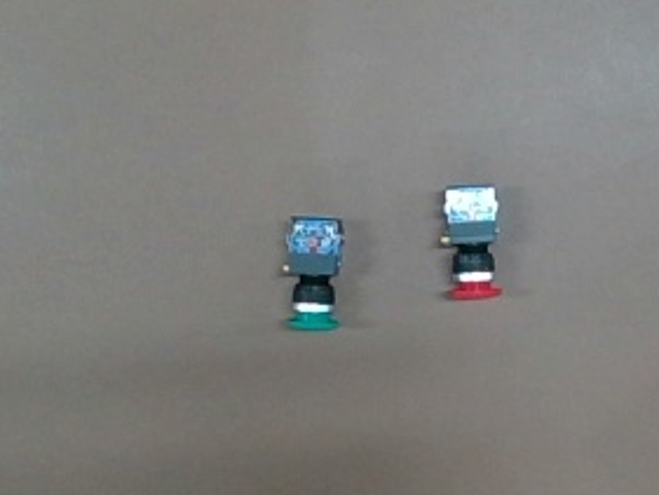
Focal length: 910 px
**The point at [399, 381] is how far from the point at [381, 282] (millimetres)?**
74

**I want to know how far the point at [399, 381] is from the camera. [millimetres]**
662

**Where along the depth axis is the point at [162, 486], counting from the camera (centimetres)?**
69.7

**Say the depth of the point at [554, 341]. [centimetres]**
64.1

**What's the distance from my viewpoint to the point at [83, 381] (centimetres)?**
70.1

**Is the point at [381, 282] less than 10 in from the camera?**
No.

